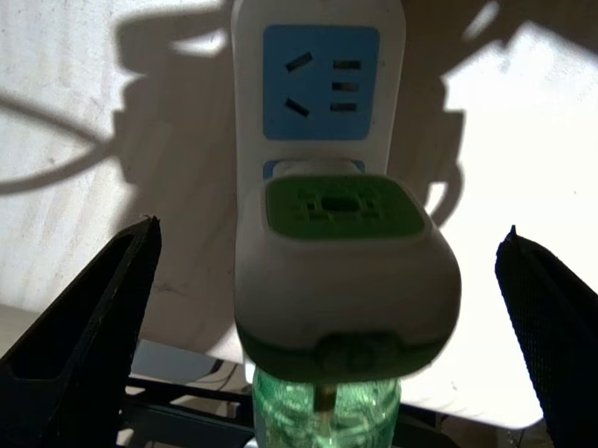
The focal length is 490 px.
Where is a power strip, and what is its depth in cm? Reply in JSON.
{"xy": [316, 35], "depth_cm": 12.4}
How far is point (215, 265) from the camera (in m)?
0.231
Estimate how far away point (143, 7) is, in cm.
16.4
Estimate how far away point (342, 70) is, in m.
0.128
